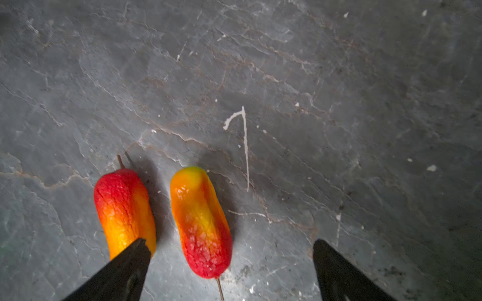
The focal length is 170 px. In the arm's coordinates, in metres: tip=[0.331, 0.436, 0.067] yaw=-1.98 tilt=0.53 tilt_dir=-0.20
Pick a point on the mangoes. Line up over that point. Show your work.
Mangoes: pixel (201, 224)
Going straight down, the gripper lands at: (239, 213)
Offset right in the picture ≈ -0.025 m
Offset up in the picture ≈ 0.001 m
Picture right, in the arm's axes = (cos(yaw), sin(yaw)) = (cos(-1.98), sin(-1.98)) = (-0.398, -0.917)
Picture up, in the arm's axes = (-sin(yaw), cos(yaw)) = (0.917, -0.398)
Move = offset right · picture right + offset up · picture up = -0.025 · (-0.398, -0.917) + 0.001 · (0.917, -0.398) = (0.011, 0.023) m
Target = tip + move = (0.331, 0.436) + (0.011, 0.023) = (0.342, 0.459) m
Length of the move = √(0.011² + 0.023²) = 0.025 m
Lined up to begin with (within 0.02 m)? 0.025 ≥ 0.02, so no
